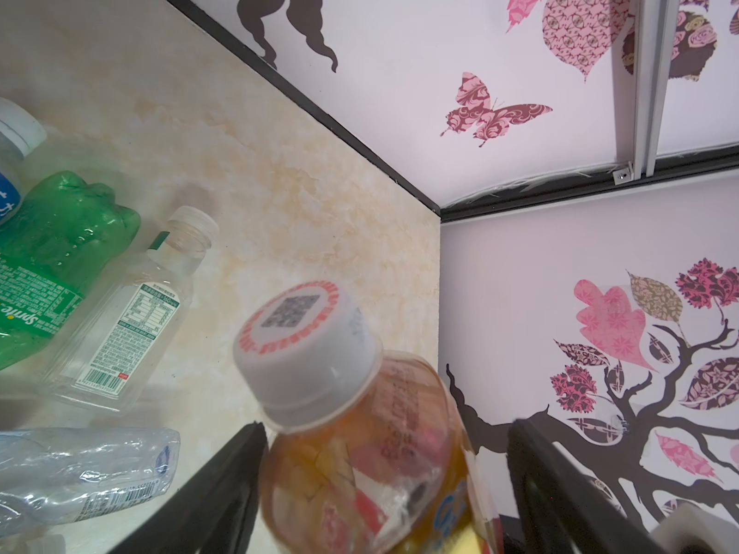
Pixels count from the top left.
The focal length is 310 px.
The green bottle located at column 33, row 268 is located 0.24 metres from the end effector's fingertips.
